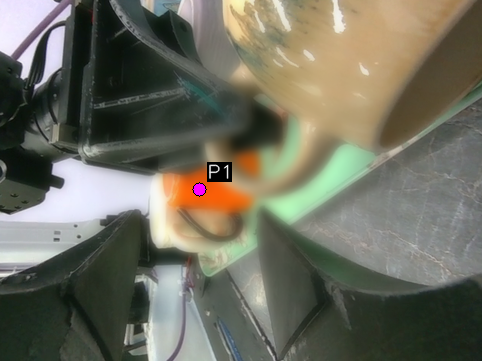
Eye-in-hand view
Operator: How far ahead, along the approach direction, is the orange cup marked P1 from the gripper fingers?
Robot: Close to 4.5 in.
